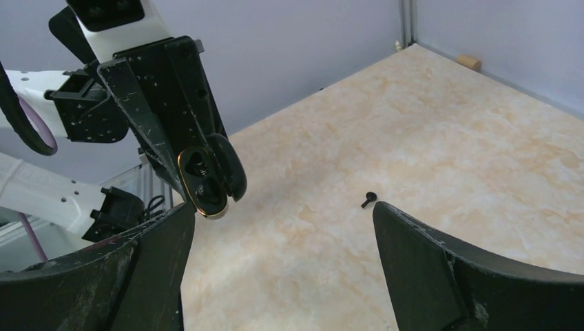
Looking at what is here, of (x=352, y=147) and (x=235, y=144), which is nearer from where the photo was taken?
(x=352, y=147)

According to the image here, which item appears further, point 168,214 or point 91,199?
point 91,199

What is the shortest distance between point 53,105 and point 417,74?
67.3 centimetres

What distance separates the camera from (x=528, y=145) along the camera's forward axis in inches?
18.55

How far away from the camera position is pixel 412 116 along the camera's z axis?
0.59 m

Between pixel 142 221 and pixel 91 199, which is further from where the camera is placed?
pixel 142 221

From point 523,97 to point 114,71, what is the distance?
645mm

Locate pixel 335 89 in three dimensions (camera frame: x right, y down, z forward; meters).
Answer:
(0.108, -0.195, 0.743)

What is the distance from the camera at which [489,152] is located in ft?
1.59

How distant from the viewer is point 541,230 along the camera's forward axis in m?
0.38

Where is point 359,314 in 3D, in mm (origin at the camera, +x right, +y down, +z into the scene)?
(86, 189, 382)

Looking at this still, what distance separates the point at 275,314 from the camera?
414mm

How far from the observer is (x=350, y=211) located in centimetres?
49.0

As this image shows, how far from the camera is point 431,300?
89mm

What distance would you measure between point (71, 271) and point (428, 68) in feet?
2.50

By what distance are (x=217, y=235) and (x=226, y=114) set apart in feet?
1.17

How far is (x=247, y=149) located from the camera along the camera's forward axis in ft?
2.25

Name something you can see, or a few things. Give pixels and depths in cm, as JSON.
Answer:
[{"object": "table", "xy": [482, 138], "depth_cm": 50.7}]
